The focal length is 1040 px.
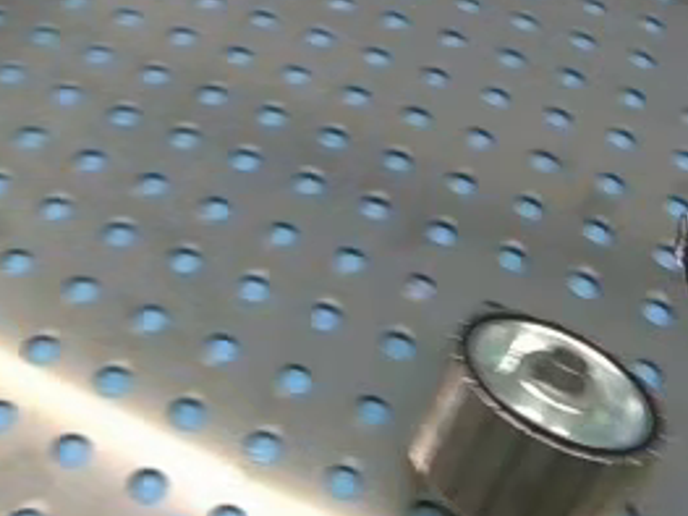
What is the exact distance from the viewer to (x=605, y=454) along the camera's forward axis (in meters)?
0.182

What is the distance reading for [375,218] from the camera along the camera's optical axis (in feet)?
0.798

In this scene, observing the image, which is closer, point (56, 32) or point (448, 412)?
point (448, 412)

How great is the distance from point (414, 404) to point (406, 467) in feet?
0.046

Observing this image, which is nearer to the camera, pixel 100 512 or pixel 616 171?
pixel 100 512

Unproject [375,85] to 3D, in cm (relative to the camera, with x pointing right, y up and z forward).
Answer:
(0.8, 4.5, 26.9)

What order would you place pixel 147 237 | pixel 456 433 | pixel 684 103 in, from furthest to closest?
1. pixel 684 103
2. pixel 147 237
3. pixel 456 433

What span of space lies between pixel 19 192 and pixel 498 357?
11.2 centimetres

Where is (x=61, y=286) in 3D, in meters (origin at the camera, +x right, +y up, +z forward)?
(-0.060, -0.006, 0.217)

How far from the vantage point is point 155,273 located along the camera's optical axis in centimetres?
22.3

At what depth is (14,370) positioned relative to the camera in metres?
0.204

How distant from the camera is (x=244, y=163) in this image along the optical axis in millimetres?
248

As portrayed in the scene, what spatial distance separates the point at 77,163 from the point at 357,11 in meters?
0.093

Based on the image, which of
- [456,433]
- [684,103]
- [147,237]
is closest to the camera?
[456,433]

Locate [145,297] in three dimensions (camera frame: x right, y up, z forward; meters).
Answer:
(-0.042, -0.008, 0.219)

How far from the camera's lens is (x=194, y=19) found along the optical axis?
274 millimetres

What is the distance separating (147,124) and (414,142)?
66 mm

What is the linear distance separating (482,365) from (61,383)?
8.1cm

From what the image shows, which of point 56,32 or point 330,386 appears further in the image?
point 56,32

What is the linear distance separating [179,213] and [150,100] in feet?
0.119

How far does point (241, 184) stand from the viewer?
0.795 ft

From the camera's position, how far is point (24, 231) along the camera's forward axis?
22.4cm

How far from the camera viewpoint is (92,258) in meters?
0.223
